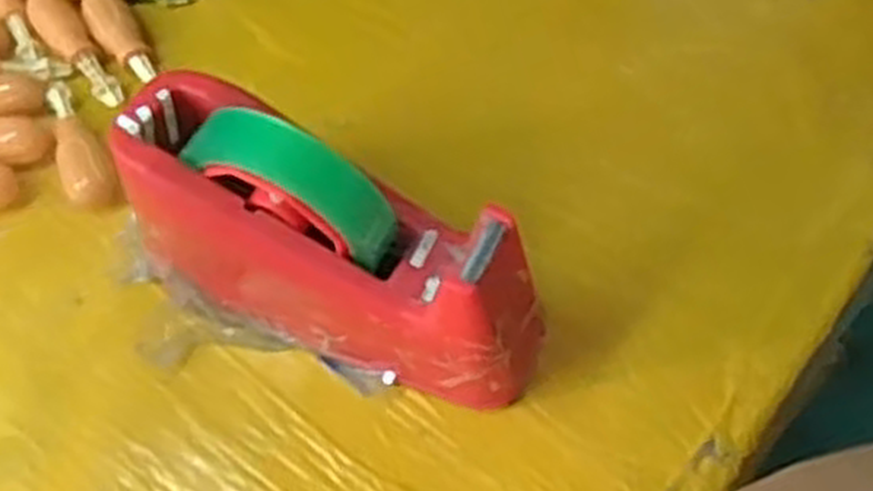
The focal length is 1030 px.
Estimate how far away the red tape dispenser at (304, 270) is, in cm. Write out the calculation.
Edge pixels: (108, 139), (543, 343)
True size ~ 22.0 cm
Size in the image = sqrt((543 - 108)**2 + (343 - 139)**2) = 480 px
Distance from the camera = focal length * true size / size in the image = 1030 * 22.0 / 480 = 47.2 cm
